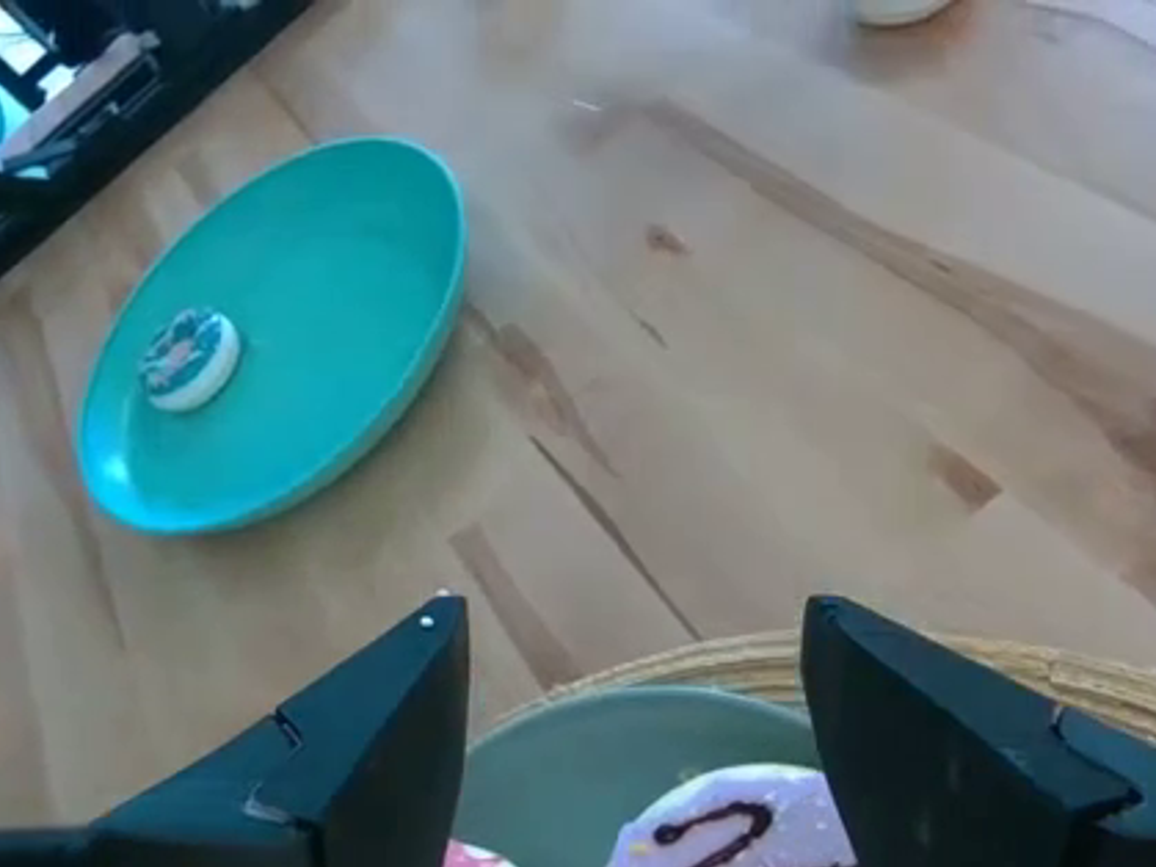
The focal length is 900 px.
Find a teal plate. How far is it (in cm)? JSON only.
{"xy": [326, 252], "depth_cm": 41.2}
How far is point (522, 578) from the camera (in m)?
0.287
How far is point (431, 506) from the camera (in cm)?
31.8
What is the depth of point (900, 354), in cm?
26.8
